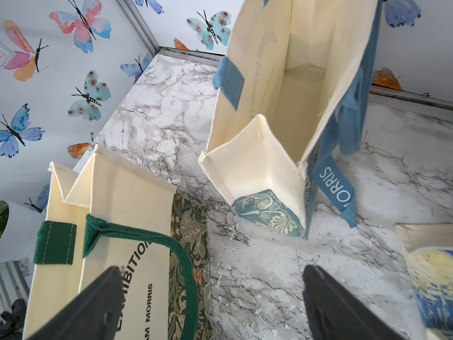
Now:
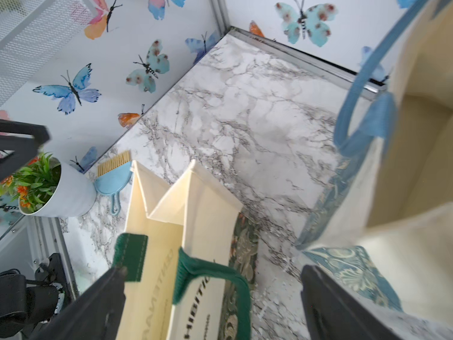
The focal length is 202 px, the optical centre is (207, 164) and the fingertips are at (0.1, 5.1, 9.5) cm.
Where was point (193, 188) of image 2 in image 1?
[102, 168]
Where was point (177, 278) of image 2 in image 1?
[85, 236]
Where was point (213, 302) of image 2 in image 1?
[155, 274]
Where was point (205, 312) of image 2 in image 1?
[146, 282]
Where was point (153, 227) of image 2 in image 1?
[80, 215]
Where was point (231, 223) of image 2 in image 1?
[166, 204]
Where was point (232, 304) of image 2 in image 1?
[182, 277]
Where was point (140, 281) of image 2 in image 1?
[72, 263]
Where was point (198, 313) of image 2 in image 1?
[133, 281]
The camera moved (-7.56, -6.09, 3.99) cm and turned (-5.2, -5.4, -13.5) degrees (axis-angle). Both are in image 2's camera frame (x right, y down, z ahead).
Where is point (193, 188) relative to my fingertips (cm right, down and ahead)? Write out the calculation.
Match in image 1: (102, 168)
Lens distortion: small
Corrected for the turn = (102, 168) rotated by (5.2, 5.4, 13.5) degrees = (128, 128)
Disparity in x = 128 - 193 = -65 px
Pixels from centre = 128 - 207 = -79 px
Depth = (focal length × move right - pixels from centre × move ahead) / disparity = (202 × (-7.56) - (-79) × 3.99) / (-65) = (-1527.12 - (-315.21)) / (-65) = -1211.91 / (-65) = 18.6 cm
Right of the camera ≈ -1.3 cm
Down from the camera ≈ 2.0 cm
Offset = (right, down, depth) - fingertips = (-1.3, 2.0, 18.6) - (0.1, 5.1, 9.5) = (-1.4, -3.1, 9.1) cm
Would closing now pinch that exact spot? no
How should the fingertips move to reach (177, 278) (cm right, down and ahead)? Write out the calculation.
Match in image 1: (85, 236)
Lens distortion: small
Corrected for the turn = (85, 236) rotated by (5.2, 5.4, 13.5) degrees = (102, 187)
Disparity in y = 187 - 278 = -91 px
Pixels from centre = 187 - 164 = 23 px
Depth = (focal length × move down - pixels from centre × move ahead) / disparity = (202 × (-6.09) - 23 × 3.99) / (-91) = (-1230.18 - 91.77) / (-91) = -1321.95 / (-91) = 14.5 cm
Right of the camera ≈ -2.2 cm
Down from the camera ≈ 7.6 cm
Offset = (right, down, depth) - fingertips = (-2.2, 7.6, 14.5) - (0.1, 5.1, 9.5) = (-2.3, 2.5, 5.0) cm
Would closing now pinch that exact spot? no
